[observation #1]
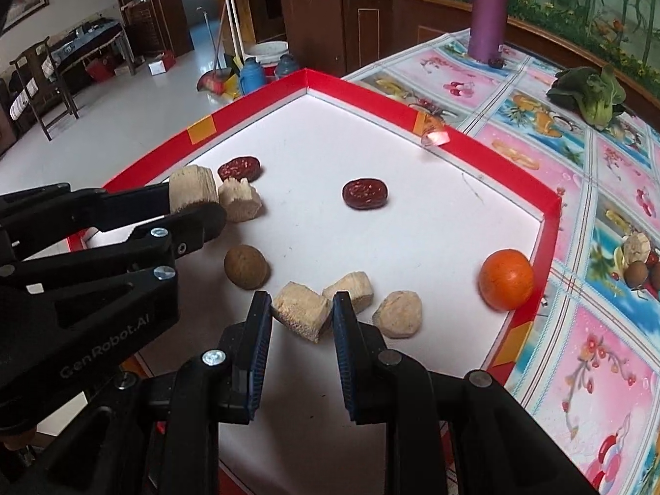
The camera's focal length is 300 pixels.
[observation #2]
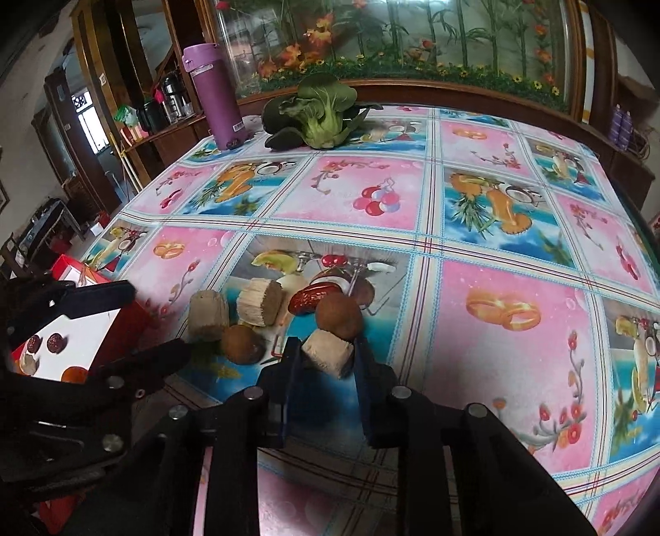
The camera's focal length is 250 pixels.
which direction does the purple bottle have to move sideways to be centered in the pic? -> right
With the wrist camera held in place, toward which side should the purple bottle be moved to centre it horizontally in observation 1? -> left
